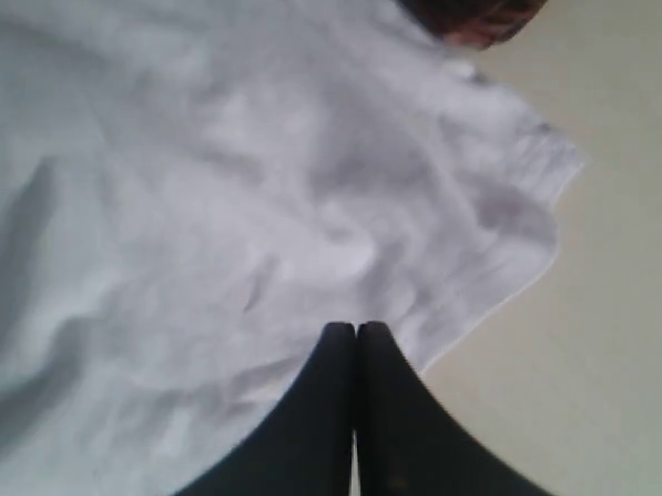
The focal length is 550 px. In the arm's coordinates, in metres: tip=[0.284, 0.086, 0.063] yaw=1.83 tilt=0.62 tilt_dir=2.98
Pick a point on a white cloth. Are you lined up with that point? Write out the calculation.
White cloth: at (247, 160)
Going straight down, the gripper lands at: (284, 342)
Gap right in the picture ≈ -0.016 m
Gap up in the picture ≈ 0.064 m
Picture right, in the arm's axes = (cos(yaw), sin(yaw)) = (cos(1.83), sin(1.83)) = (-0.256, 0.967)
Picture up, in the arm's axes = (-sin(yaw), cos(yaw)) = (-0.967, -0.256)
Move = gap right × picture right + gap up × picture up = -0.016 × (-0.256, 0.967) + 0.064 × (-0.967, -0.256) = (-0.058, -0.032) m
Goal = tip + move = (0.284, 0.086) + (-0.058, -0.032) = (0.226, 0.054) m
Length of the move = √((-0.058)² + (-0.032)²) = 0.066 m
Lined up (within 0.02 m)? 0.066 ≥ 0.02, so no
